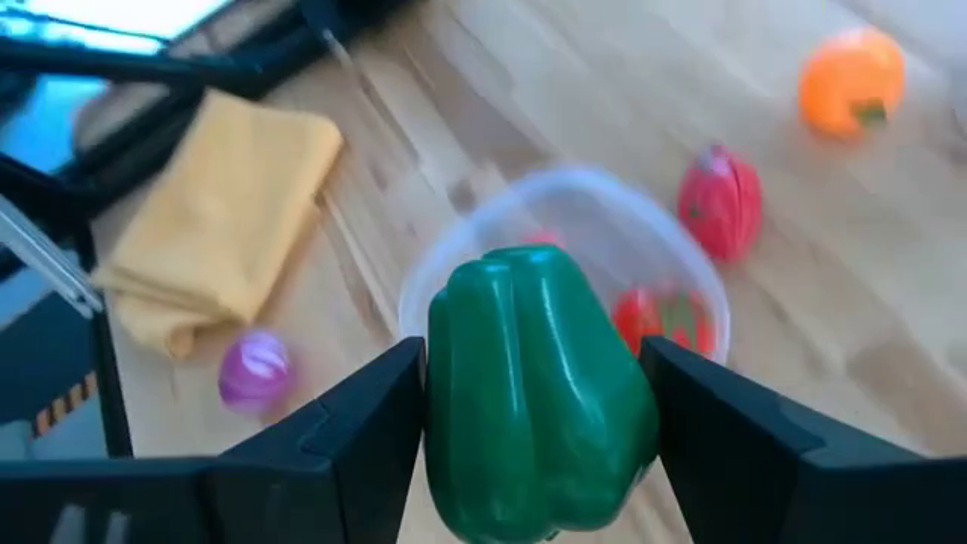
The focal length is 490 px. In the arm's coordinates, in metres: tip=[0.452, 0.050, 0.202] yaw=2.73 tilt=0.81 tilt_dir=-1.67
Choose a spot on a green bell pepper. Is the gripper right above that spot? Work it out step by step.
Green bell pepper: pixel (538, 395)
Going straight down, the gripper lands at: (538, 358)
Error right in the image ≈ 0.004 m
Error up in the image ≈ -0.011 m
Image right, in the arm's axes = (cos(yaw), sin(yaw)) = (cos(2.73), sin(2.73)) = (-0.916, 0.400)
Image up, in the arm's axes = (-sin(yaw), cos(yaw)) = (-0.400, -0.916)
Move = error right · image right + error up · image up = 0.004 · (-0.916, 0.400) + (-0.011) · (-0.400, -0.916) = (0.001, 0.012) m
Target = tip + move = (0.452, 0.050) + (0.001, 0.012) = (0.453, 0.062) m
Length of the move = √(0.001² + 0.012²) = 0.012 m
Lined up (within 0.02 m)? 0.012 < 0.02, so yes
